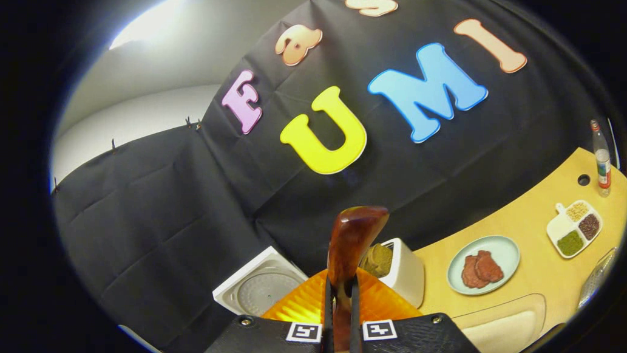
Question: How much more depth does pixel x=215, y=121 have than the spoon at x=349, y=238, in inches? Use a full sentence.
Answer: The front-to-back separation from the spoon at x=349, y=238 back to pixel x=215, y=121 is 37.6 inches.

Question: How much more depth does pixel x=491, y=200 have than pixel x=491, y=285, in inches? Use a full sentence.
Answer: The front-to-back separation from pixel x=491, y=285 back to pixel x=491, y=200 is 10.0 inches.

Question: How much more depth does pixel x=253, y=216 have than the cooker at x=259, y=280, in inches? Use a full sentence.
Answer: The front-to-back separation from the cooker at x=259, y=280 back to pixel x=253, y=216 is 26.5 inches.

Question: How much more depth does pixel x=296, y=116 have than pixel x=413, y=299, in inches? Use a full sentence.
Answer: The front-to-back separation from pixel x=413, y=299 back to pixel x=296, y=116 is 17.4 inches.

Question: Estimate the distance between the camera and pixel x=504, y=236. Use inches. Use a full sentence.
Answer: From where the picture was taken, pixel x=504, y=236 is about 12.6 inches away.

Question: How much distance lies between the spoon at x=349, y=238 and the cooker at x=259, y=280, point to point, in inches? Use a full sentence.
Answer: In the real scene, the spoon at x=349, y=238 and the cooker at x=259, y=280 are separated by 16.1 inches, point to point.

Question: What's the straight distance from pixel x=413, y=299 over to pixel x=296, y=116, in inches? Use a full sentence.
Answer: The actual distance between pixel x=413, y=299 and pixel x=296, y=116 is close to 32.0 inches.

